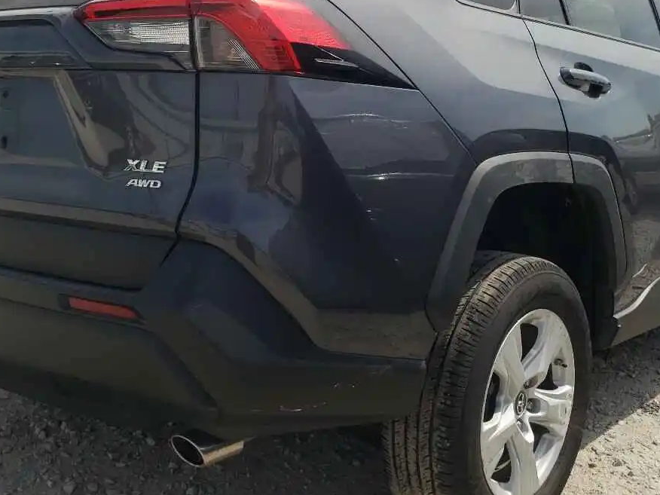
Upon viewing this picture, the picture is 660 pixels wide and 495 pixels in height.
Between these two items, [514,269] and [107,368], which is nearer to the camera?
[107,368]

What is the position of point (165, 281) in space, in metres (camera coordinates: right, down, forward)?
(-0.33, 0.07, 1.88)

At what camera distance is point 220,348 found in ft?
6.12

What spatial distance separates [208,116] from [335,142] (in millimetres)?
266

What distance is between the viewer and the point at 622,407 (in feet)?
11.6

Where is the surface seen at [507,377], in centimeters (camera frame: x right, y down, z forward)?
(46, 33, 241)

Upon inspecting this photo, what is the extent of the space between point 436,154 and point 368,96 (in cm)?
23

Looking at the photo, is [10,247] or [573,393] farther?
[573,393]

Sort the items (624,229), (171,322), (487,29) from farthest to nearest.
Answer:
(624,229) → (487,29) → (171,322)

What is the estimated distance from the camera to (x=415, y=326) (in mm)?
2084

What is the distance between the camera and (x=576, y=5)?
2.87 meters

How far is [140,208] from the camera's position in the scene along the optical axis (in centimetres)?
193

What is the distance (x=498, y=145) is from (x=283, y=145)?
64cm

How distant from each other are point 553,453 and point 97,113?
1545 millimetres

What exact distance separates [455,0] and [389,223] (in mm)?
668

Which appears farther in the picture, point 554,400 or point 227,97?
point 554,400

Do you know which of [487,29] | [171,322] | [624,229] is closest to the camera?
[171,322]

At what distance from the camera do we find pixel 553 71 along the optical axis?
2543 mm

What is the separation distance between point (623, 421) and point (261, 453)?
4.39 ft

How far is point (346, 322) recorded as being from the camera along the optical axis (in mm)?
1970

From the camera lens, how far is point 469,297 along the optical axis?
2.26 metres

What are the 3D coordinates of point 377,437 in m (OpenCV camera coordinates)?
(0.12, 0.48, 2.38)

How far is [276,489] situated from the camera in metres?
2.83
